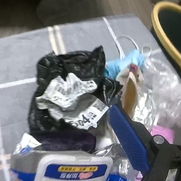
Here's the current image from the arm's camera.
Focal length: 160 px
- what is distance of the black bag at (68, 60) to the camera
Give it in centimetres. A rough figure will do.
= 22
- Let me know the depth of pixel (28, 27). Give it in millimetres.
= 571
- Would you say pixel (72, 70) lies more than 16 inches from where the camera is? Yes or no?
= No
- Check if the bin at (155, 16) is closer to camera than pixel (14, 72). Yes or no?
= No
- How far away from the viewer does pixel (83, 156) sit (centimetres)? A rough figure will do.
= 18
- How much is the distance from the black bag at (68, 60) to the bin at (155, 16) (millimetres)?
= 266
